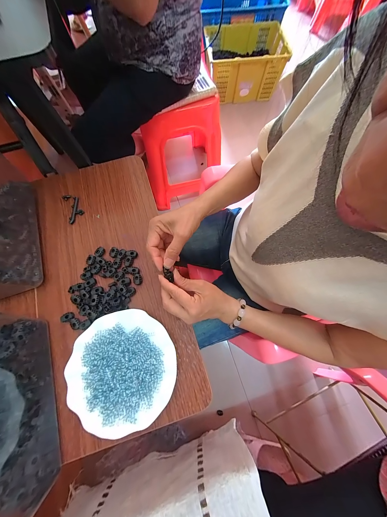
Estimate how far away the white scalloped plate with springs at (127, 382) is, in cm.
32.2
